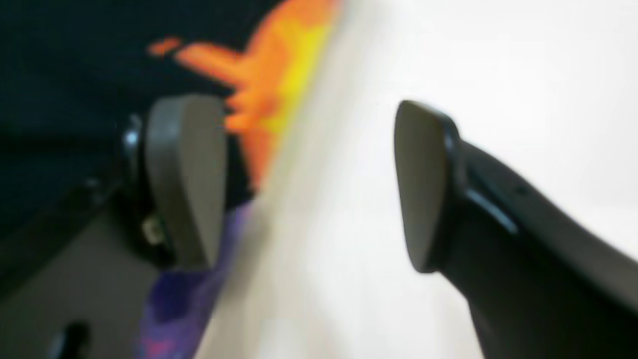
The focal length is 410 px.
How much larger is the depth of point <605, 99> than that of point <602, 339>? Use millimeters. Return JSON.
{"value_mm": 130}

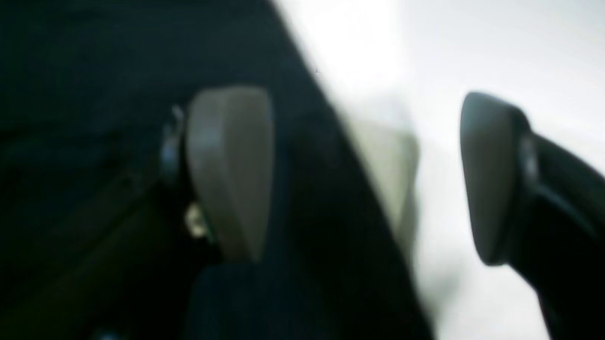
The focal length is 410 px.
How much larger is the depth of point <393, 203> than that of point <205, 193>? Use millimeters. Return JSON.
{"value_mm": 55}

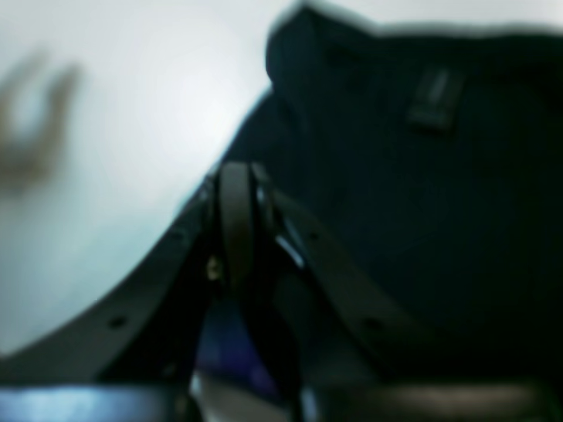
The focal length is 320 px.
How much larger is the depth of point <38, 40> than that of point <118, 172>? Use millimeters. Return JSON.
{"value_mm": 77}

